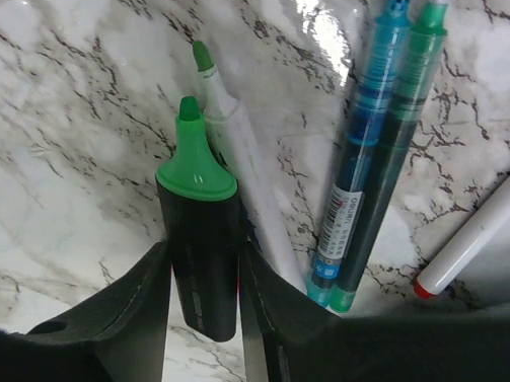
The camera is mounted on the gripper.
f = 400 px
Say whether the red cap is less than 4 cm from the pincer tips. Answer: no
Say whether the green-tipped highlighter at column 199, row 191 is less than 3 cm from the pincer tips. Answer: no
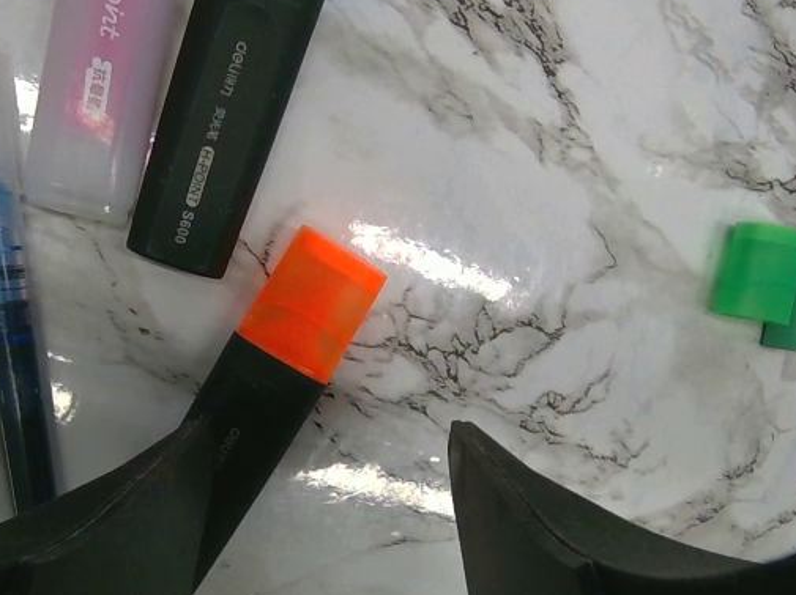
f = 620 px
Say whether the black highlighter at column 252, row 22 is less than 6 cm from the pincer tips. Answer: no
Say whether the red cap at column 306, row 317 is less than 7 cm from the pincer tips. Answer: yes
